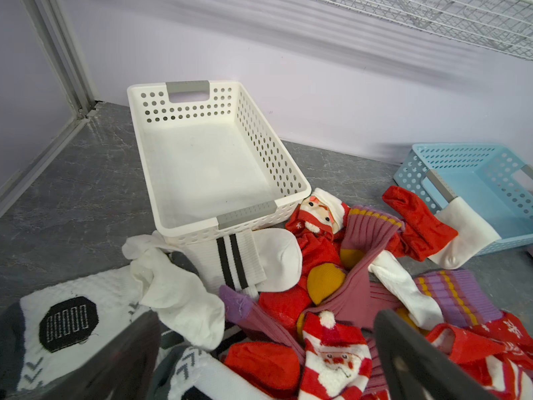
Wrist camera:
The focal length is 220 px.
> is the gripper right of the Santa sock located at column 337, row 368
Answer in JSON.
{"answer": false}
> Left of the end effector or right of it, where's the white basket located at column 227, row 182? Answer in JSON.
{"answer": "left"}
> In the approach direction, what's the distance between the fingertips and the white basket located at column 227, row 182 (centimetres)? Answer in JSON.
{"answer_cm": 31.1}
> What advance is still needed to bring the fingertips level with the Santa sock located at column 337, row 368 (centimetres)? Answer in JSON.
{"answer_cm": 6.8}
